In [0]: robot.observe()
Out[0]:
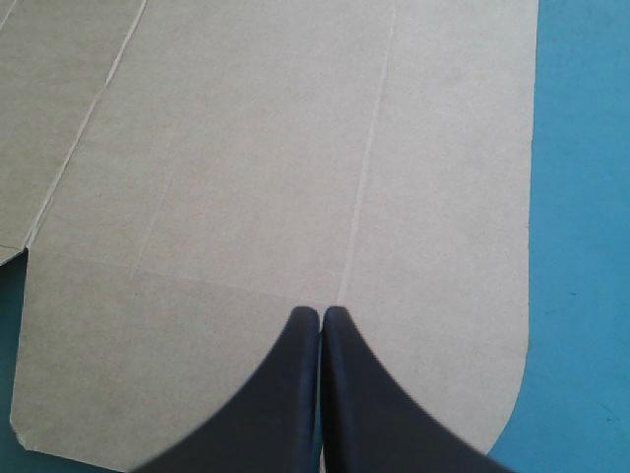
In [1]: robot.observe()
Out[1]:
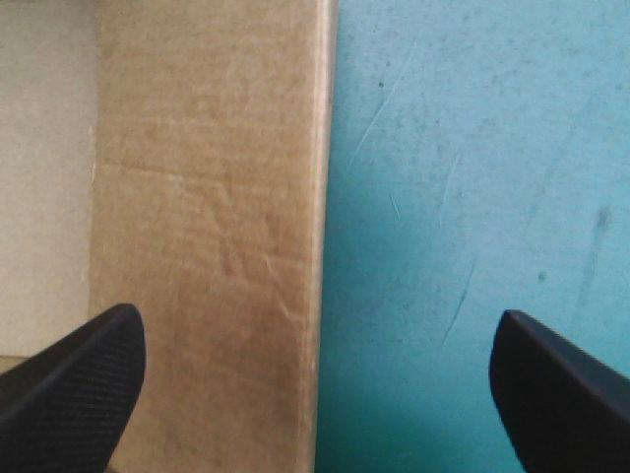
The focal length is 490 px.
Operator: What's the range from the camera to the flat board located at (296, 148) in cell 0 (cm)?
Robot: 30.7 centimeters
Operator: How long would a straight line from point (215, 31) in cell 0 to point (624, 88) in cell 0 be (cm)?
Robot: 27.8 centimeters
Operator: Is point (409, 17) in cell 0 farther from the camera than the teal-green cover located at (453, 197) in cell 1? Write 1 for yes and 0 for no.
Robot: 1
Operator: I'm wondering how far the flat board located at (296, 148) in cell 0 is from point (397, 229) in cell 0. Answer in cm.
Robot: 8.1 centimeters
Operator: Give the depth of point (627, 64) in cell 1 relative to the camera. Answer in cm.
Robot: 21.7 centimeters
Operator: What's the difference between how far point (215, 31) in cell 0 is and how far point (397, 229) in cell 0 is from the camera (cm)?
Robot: 6.3 centimeters
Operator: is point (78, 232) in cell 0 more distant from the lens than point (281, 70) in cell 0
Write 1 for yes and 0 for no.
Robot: 0
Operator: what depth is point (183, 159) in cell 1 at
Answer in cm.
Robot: 14.8 centimeters
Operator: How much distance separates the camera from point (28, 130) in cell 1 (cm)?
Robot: 23.2 centimeters
